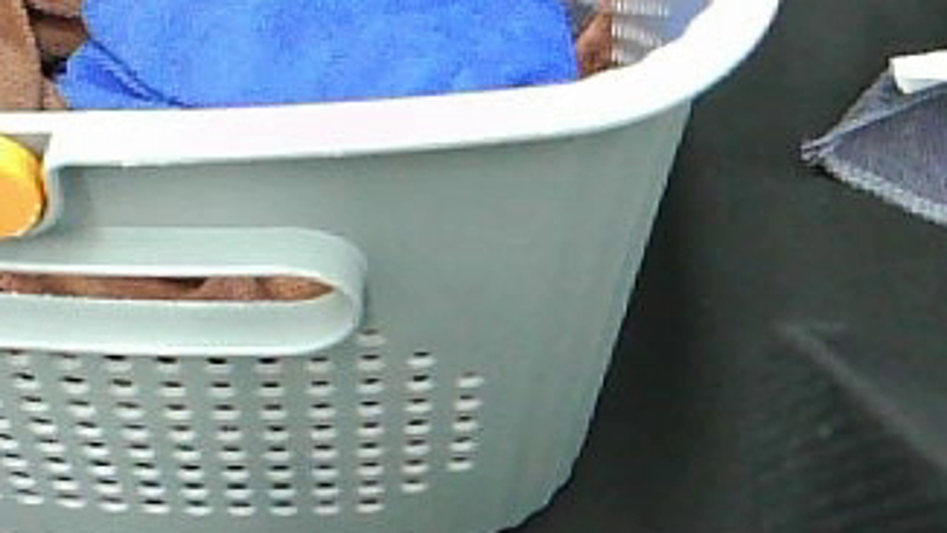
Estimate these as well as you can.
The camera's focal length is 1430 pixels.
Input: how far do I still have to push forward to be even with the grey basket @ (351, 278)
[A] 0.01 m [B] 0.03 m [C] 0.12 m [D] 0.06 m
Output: C
